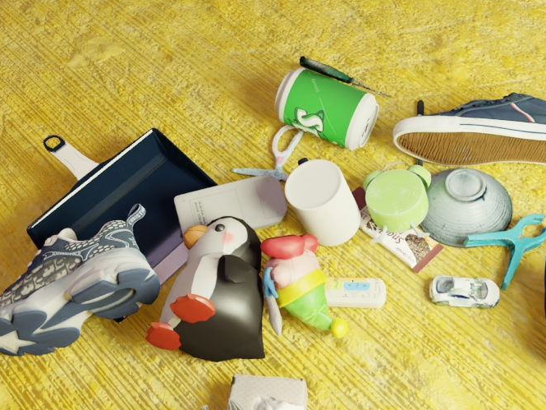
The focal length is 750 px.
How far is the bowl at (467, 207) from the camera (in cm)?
103.0
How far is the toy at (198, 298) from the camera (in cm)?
95.2
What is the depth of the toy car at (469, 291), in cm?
95.8
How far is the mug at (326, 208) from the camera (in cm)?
101.8
